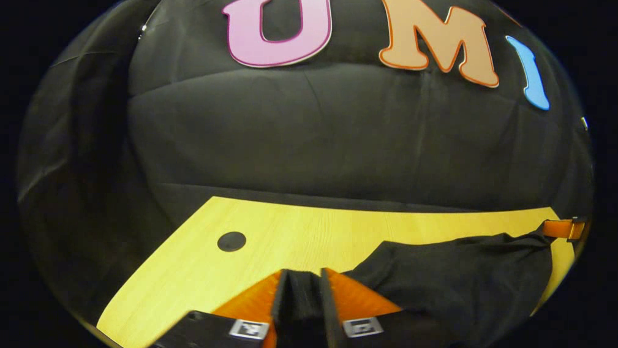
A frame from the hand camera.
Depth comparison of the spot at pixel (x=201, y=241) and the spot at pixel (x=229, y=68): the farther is the spot at pixel (x=229, y=68).
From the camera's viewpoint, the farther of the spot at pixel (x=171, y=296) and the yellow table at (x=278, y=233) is the yellow table at (x=278, y=233).
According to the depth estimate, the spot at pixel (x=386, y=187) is 16.7 inches from the camera.
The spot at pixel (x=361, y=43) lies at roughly 11.9 inches from the camera.
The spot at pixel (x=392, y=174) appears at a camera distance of 16.1 inches.
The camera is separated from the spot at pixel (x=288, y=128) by 15.9 inches.
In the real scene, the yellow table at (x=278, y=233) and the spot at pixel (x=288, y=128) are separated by 9.5 inches, point to point.
